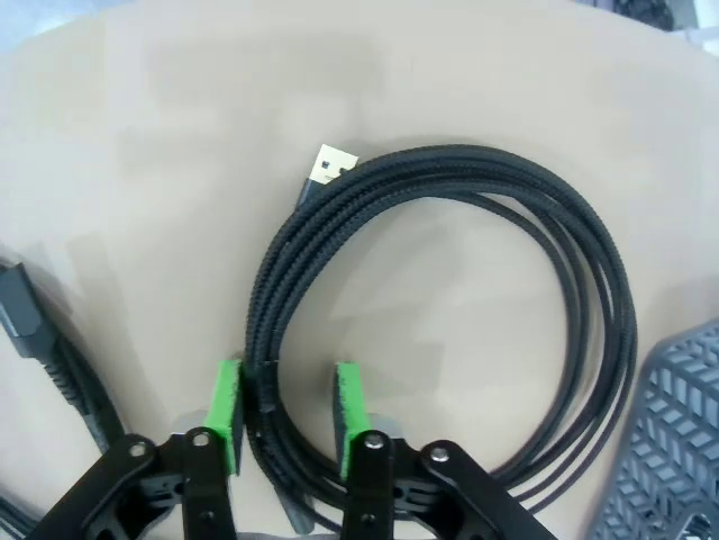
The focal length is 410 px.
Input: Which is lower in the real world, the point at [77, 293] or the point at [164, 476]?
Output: The point at [77, 293] is lower.
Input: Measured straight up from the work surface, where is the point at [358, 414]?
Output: It's 0.041 metres up.
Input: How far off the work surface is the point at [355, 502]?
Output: It's 0.077 metres up.
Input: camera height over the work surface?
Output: It's 0.138 metres up.
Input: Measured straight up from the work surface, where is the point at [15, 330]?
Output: It's 0.026 metres up.
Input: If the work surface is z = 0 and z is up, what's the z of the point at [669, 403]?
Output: It's 0.020 metres up.
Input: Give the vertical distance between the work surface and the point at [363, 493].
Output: Its height is 0.075 metres.
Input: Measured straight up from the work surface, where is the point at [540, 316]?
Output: Its height is 0.000 metres.
